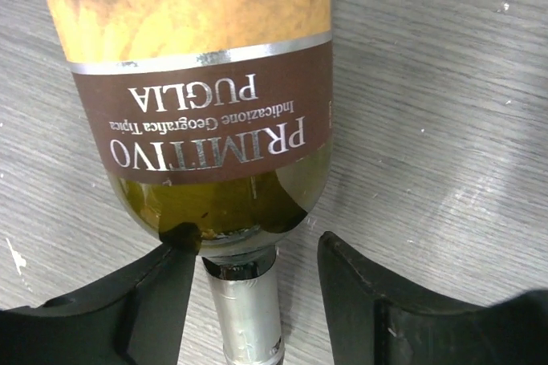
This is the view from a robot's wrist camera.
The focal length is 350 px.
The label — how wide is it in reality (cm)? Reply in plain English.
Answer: To grasp the label, the gripper must open about 3.0 centimetres.
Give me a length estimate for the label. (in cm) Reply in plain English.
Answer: The overall length of the label works out to 6.8 centimetres.
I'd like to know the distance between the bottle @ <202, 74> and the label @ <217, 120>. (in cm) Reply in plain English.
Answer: Between the bottle @ <202, 74> and the label @ <217, 120>, the distance is 1.1 centimetres.
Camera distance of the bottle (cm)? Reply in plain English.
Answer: The range from the camera to the bottle is 7.8 centimetres.
